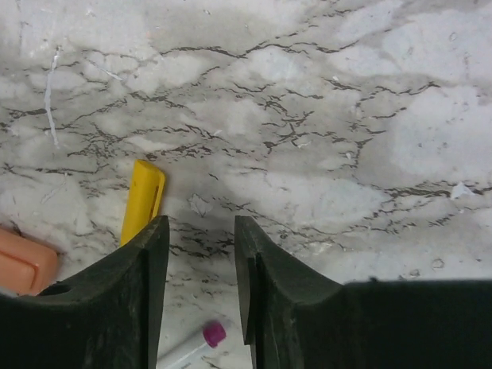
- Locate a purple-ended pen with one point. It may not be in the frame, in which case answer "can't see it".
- x=213, y=334
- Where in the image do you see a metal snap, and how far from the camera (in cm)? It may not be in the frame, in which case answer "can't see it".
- can't see it
